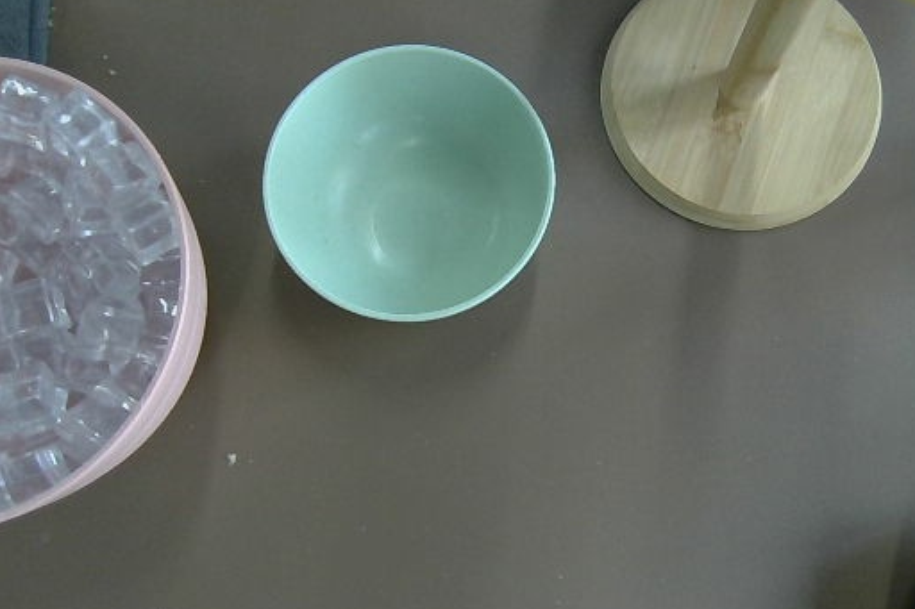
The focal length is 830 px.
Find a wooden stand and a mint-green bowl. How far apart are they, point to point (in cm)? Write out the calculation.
Wooden stand: at (738, 91), depth ~ 42.2 cm
Mint-green bowl: at (410, 179), depth ~ 42.8 cm
Gap across the image ~ 17.4 cm
Depth gap = 42.8 - 42.2 = 0.6 cm
Distance = sqrt(gap across the image**2 + depth gap**2) = sqrt(17.4**2 + 0.6**2) = 17.4 cm
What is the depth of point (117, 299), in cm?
36.5
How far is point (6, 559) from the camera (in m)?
0.404
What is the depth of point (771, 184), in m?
0.433
